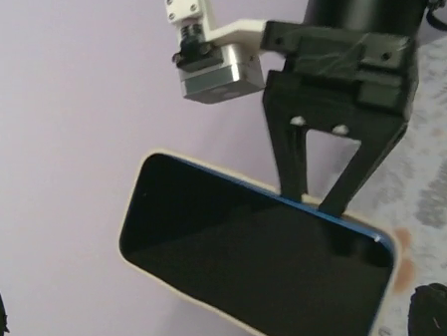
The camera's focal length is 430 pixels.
How far away does the spot at (x=421, y=319) sit from the point where this was shot? (in cm) Roughly is fine. Don't use digits. nine centimetres
How far away does the spot at (x=316, y=156) sit from the point where this was shot? (in cm) Roughly is fine. Don't use digits. sixty-four centimetres
How far away does the phone near (x=251, y=265) sit from the point where this was shot? (in cm) Roughly is fine. Don't use digits. twenty-three centimetres
How far away does the spot at (x=159, y=81) sit from the point where this was shot? (in cm) Roughly is fine. Don't use digits. fifty-one centimetres
How far away does the spot at (x=119, y=124) sit from the point where this was shot? (in cm) Roughly is fine. Don't use digits. forty-eight centimetres
How far away does the spot at (x=90, y=9) sit from the point where this was shot? (in cm) Roughly is fine. Don't use digits. forty-eight centimetres
how far away is the spot at (x=398, y=181) from the camera in this shot
(in cm) Roughly is fine. Don't use digits. fifty-two centimetres
